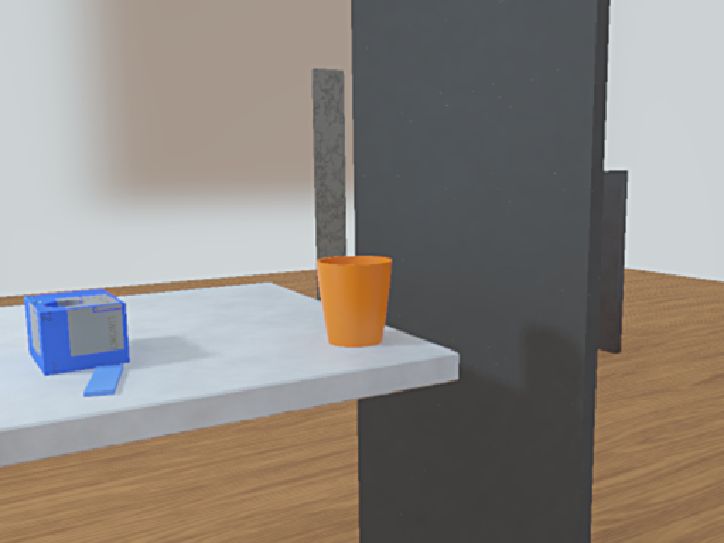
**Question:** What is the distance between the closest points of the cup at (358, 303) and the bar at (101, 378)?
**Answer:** 208 millimeters.

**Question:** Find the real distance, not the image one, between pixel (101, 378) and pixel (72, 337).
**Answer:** 61 millimeters.

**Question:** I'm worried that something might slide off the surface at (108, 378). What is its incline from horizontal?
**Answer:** 1°.

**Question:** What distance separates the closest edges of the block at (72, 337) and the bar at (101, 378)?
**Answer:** 11 millimeters.

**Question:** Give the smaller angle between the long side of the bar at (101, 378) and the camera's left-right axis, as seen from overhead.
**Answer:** 76°.

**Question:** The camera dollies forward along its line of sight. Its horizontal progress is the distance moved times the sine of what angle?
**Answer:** 82°.

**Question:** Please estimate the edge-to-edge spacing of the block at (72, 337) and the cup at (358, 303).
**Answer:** 195 millimeters.

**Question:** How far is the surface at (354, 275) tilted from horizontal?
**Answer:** 85°.

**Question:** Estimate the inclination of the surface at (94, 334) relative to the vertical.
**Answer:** 0°.

